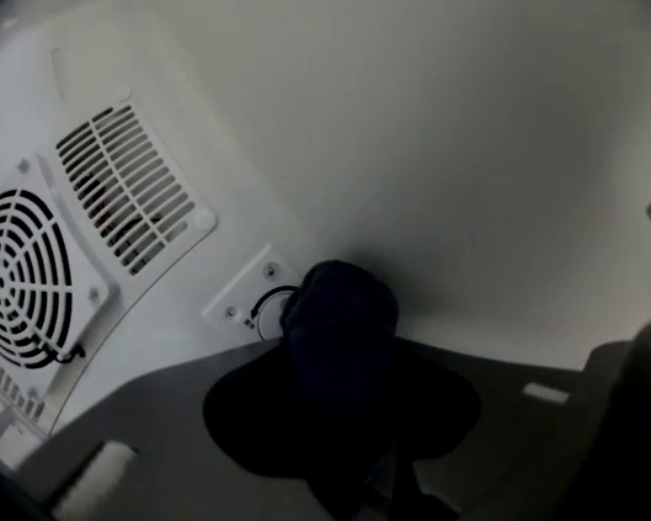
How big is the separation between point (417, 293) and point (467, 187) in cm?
5.1

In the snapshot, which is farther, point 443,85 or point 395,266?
point 395,266

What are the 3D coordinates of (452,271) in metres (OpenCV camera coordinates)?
(0.047, 0.005, 0.061)

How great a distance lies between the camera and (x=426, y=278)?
0.07m

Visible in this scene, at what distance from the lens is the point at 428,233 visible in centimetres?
5.8

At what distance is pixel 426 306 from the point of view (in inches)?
3.11

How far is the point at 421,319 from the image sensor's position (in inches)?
3.37

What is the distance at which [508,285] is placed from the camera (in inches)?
1.90

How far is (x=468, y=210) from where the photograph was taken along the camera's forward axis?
45mm

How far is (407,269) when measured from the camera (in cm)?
7.3

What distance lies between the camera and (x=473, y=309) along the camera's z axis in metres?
0.06

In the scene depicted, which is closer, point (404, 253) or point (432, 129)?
point (432, 129)

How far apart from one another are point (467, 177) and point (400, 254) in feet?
0.12

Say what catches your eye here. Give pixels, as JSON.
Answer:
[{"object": "cloth", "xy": [339, 340]}, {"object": "fan", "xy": [16, 274]}]

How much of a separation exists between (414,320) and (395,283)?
0.85 inches

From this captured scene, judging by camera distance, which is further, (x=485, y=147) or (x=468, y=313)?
(x=468, y=313)

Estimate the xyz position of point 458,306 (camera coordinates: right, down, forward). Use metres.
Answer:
(0.056, 0.020, 0.068)

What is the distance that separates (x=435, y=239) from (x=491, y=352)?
6.5cm
